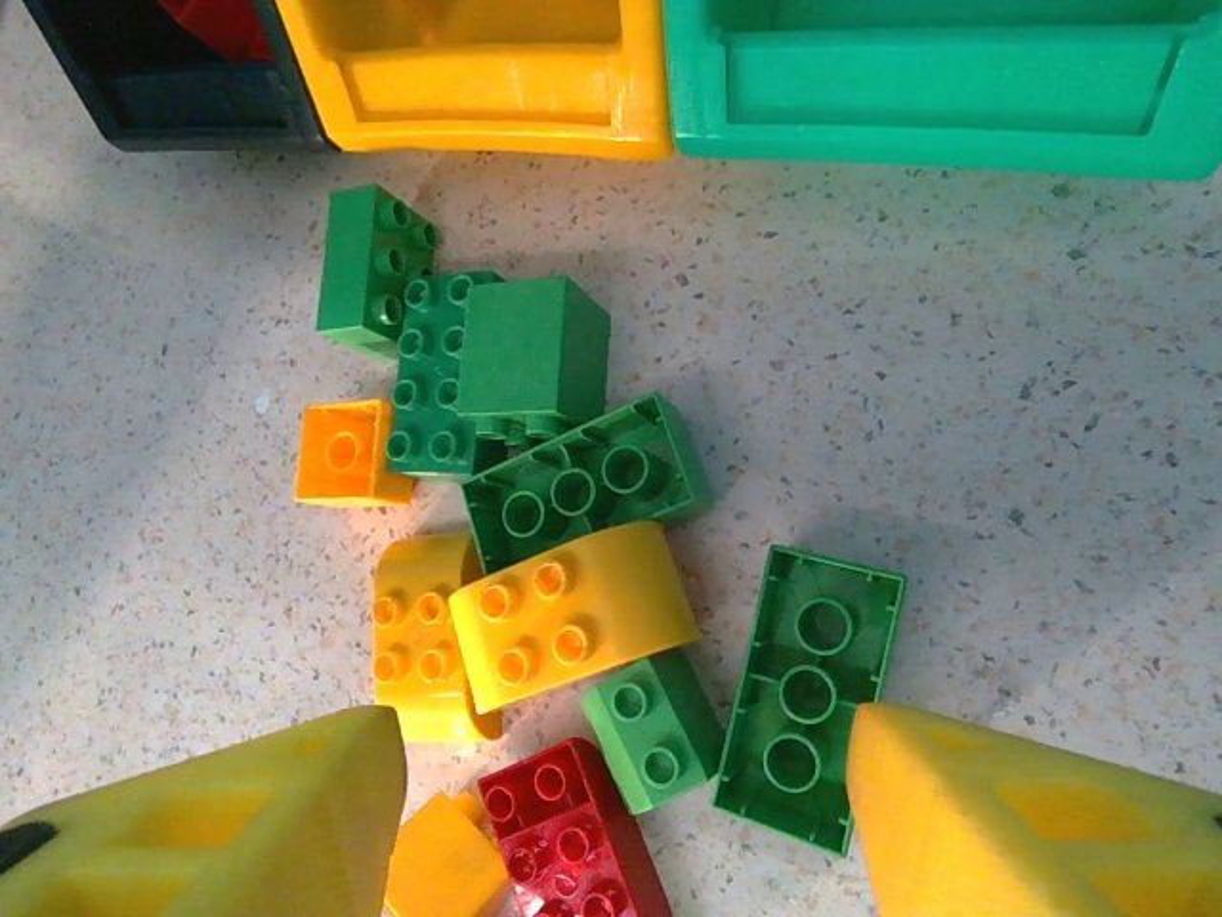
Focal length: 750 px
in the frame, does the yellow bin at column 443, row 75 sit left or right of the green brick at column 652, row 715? left
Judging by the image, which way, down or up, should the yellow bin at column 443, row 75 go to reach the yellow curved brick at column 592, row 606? down
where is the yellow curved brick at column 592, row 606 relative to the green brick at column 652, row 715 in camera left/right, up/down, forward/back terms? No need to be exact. 14 millimeters left, then 26 millimeters up, then 0 millimeters back
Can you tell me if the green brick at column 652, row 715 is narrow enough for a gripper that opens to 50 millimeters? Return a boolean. true
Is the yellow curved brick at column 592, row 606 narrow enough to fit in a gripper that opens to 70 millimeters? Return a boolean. true
